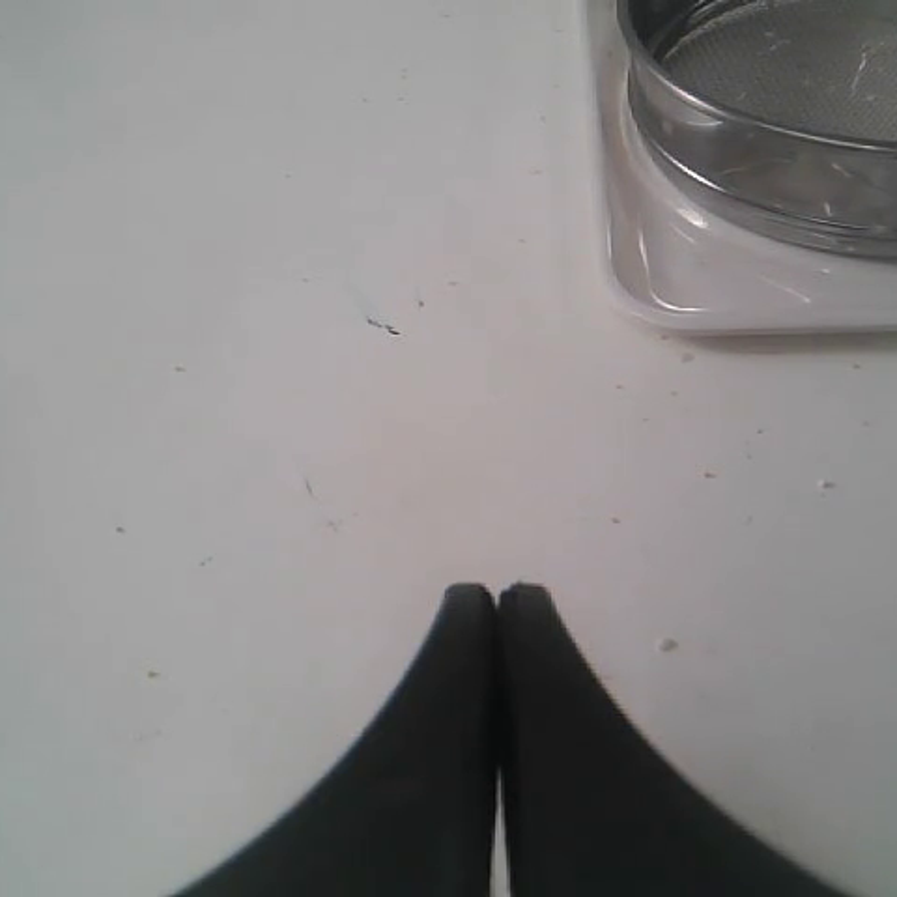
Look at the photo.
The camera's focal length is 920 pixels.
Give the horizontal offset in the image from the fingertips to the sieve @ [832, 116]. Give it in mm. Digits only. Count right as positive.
+141

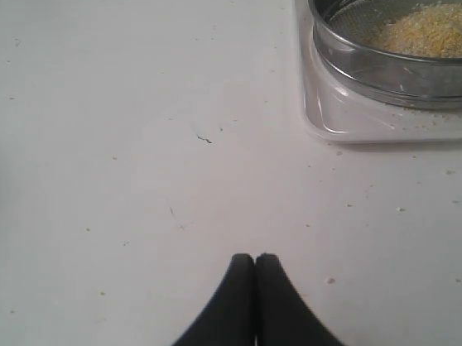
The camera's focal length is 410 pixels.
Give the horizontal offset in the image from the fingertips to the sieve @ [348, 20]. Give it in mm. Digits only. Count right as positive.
+97

